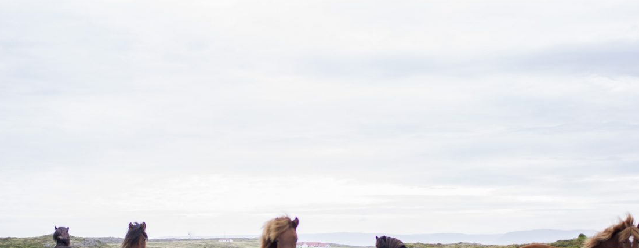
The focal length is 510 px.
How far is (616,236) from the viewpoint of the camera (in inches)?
417

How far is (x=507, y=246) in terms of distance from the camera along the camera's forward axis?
35281mm

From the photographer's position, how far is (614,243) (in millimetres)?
10572

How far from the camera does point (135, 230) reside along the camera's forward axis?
35.9 feet

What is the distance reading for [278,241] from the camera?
23.4 ft

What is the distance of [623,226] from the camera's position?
1058 centimetres

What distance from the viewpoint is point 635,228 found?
10470 mm

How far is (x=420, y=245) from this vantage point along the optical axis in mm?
55293

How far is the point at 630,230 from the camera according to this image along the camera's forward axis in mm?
10324
